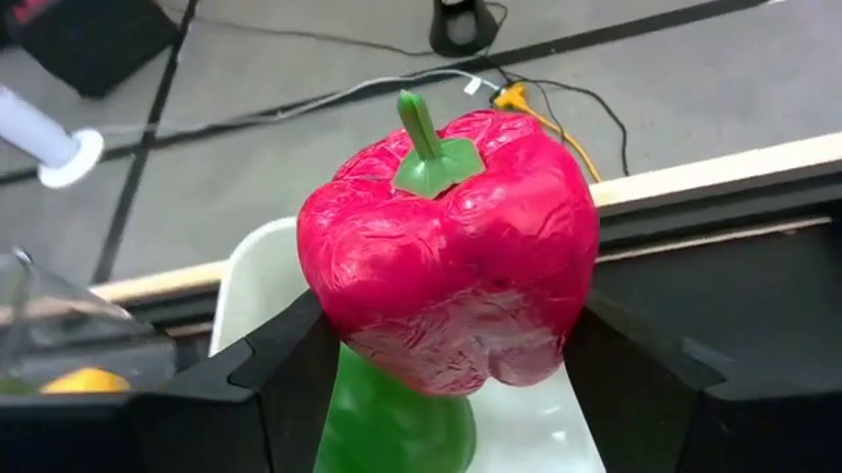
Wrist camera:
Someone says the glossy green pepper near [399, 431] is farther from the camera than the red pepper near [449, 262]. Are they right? yes
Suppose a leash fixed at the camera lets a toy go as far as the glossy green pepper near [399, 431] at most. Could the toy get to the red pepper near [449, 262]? yes
